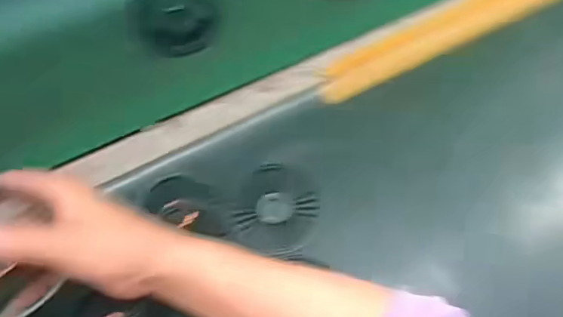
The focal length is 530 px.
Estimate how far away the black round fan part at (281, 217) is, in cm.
51.2
